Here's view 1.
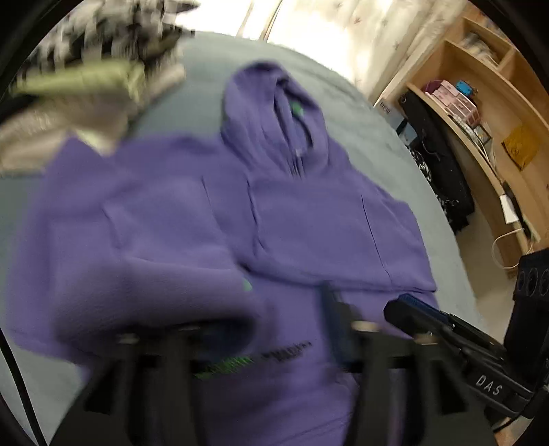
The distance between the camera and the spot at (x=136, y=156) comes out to 18 cm.
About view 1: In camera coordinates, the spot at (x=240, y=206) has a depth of 22 cm.
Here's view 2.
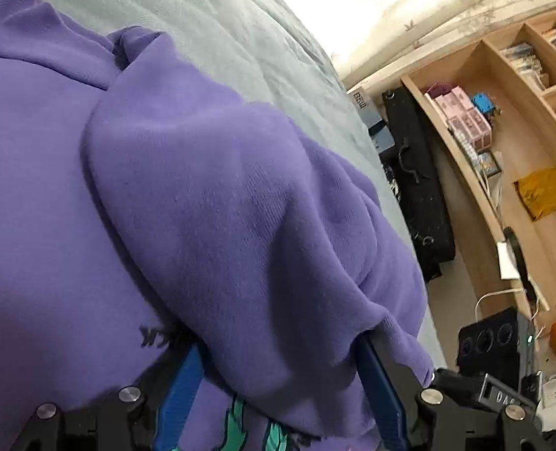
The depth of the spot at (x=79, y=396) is 7 cm.
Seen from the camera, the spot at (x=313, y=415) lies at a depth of 12 cm.
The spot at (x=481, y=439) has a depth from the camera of 5 cm.
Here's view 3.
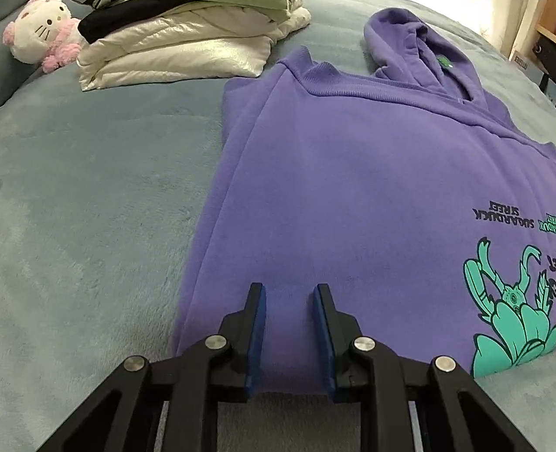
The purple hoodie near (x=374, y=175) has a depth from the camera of 15 cm.
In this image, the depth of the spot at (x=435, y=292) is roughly 12 cm.
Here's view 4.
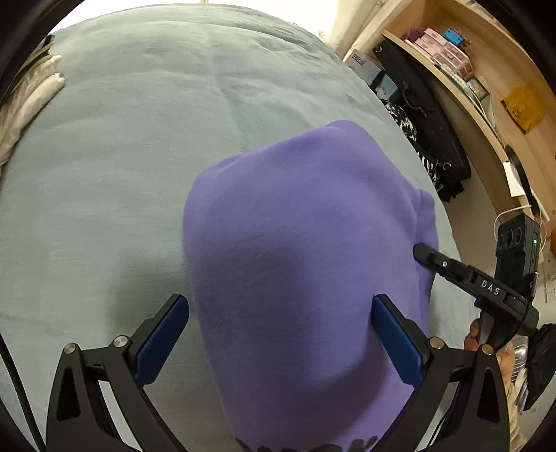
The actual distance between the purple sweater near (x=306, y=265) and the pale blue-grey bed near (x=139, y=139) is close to 21 cm.
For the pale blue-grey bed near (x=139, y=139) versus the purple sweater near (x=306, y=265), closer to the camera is the purple sweater.
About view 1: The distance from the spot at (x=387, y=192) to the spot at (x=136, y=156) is 43 cm.
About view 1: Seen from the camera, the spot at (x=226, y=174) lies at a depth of 23 cm.
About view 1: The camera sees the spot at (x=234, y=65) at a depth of 41 cm.
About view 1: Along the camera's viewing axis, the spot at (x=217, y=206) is 20 cm out.
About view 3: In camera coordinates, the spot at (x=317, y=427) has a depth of 9 cm.
